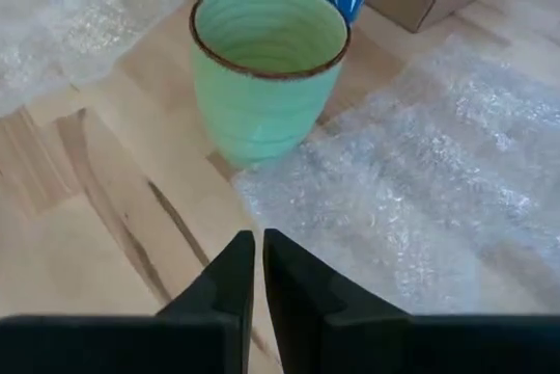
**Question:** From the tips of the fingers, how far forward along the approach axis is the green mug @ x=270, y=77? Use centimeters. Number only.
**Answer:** 6.4

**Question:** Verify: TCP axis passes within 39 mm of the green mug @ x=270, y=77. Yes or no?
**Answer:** No.

